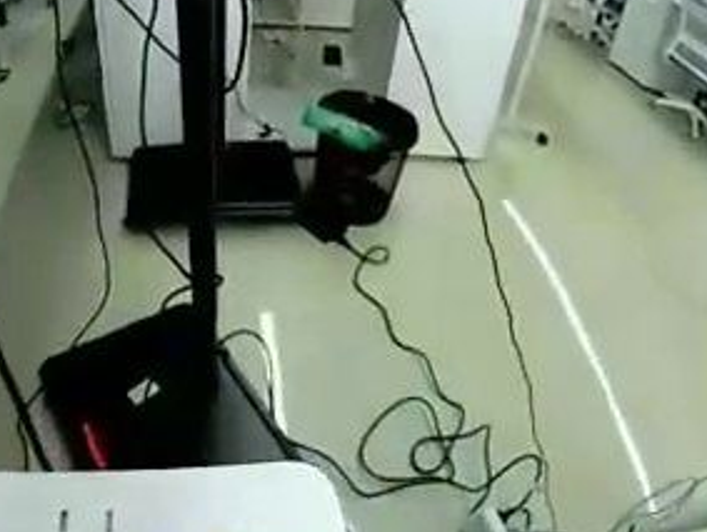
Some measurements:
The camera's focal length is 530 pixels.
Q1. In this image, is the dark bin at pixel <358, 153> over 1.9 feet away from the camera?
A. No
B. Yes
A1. B

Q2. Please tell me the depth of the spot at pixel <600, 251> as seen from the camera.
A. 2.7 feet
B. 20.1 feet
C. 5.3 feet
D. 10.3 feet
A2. C

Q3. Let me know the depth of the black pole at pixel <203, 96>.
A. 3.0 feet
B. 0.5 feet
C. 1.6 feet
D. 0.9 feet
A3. C

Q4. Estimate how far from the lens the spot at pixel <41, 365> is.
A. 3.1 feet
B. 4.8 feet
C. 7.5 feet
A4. A

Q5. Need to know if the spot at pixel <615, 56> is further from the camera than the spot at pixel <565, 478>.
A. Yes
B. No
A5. A

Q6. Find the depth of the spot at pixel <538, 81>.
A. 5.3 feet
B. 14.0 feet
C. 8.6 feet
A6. C

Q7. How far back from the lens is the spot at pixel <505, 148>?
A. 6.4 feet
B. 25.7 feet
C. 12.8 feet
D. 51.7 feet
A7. A

